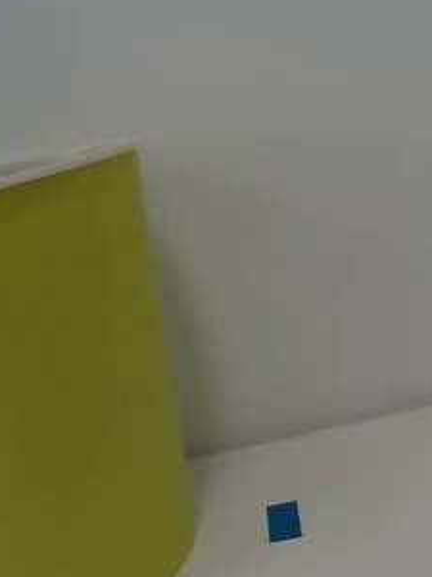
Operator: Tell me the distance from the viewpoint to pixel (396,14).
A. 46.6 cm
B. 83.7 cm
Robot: A. 46.6 cm
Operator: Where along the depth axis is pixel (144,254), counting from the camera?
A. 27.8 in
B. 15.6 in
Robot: B. 15.6 in
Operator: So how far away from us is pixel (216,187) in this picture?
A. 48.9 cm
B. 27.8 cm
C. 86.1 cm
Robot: A. 48.9 cm
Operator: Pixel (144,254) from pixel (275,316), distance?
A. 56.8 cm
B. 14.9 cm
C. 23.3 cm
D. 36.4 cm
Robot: B. 14.9 cm
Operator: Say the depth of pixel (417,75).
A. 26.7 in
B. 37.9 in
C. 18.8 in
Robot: C. 18.8 in
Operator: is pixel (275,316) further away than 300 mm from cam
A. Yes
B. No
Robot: A. Yes
